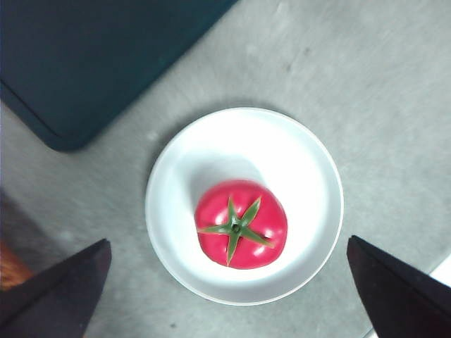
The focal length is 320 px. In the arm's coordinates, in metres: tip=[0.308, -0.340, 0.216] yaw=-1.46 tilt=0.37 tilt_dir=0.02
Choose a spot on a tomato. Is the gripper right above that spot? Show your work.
Tomato: at (240, 218)
Spot straight below the gripper: (226, 208)
Error right in the image ≈ 0.011 m
Error up in the image ≈ -0.007 m
Image right, in the arm's axes = (cos(yaw), sin(yaw)) = (cos(-1.46), sin(-1.46)) = (0.111, -0.994)
Image up, in the arm's axes = (-sin(yaw), cos(yaw)) = (0.994, 0.111)
Move = error right × image right + error up × image up = 0.011 × (0.111, -0.994) + (-0.007) × (0.994, 0.111) = (-0.006, -0.012) m
Target = tip + move = (0.308, -0.340) + (-0.006, -0.012) = (0.302, -0.352) m
Distance to move = √((-0.006)² + (-0.012)²) = 0.013 m
Lined up (within 0.02 m)? 0.013 < 0.02, so yes
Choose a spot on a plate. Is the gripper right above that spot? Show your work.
Plate: at (257, 144)
Spot straight below the gripper: (226, 208)
Error right in the image ≈ 0.031 m
Error up in the image ≈ 0.055 m
Image right, in the arm's axes = (cos(yaw), sin(yaw)) = (cos(-1.46), sin(-1.46)) = (0.111, -0.994)
Image up, in the arm's axes = (-sin(yaw), cos(yaw)) = (0.994, 0.111)
Move = error right × image right + error up × image up = 0.031 × (0.111, -0.994) + 0.055 × (0.994, 0.111) = (0.058, -0.025) m
Target = tip + move = (0.308, -0.340) + (0.058, -0.025) = (0.366, -0.365) m
Distance to move = √(0.058² + (-0.025)²) = 0.063 m
Lined up (within 0.02 m)? 0.063 ≥ 0.02, so no
